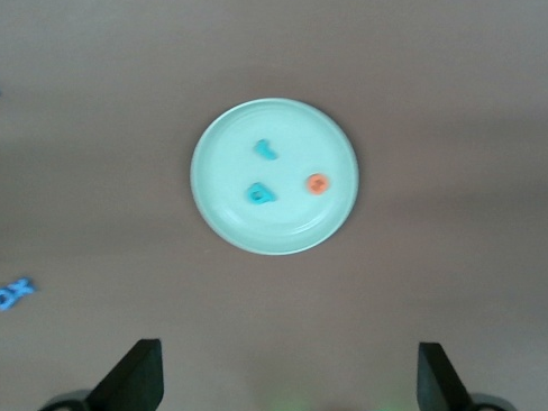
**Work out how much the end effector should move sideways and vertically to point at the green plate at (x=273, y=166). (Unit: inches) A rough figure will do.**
left by 2 in, then up by 2 in

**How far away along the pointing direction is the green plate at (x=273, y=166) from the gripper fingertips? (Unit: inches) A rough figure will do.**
15 in

